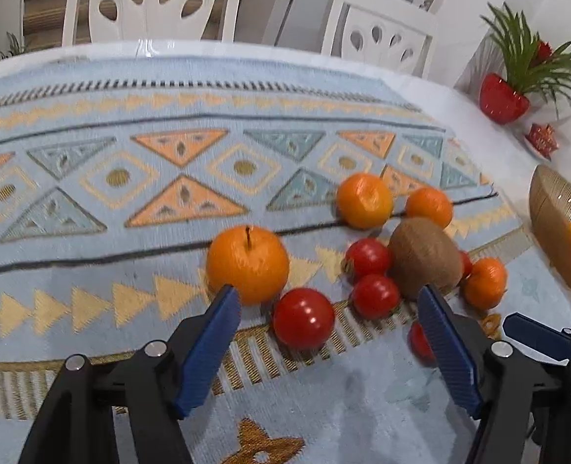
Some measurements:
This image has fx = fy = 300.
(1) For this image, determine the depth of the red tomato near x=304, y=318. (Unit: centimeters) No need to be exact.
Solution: 15 centimeters
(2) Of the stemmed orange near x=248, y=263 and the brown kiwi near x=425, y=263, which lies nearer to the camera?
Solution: the stemmed orange
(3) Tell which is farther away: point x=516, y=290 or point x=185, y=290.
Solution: point x=516, y=290
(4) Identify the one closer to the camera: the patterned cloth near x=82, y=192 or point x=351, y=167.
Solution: the patterned cloth near x=82, y=192
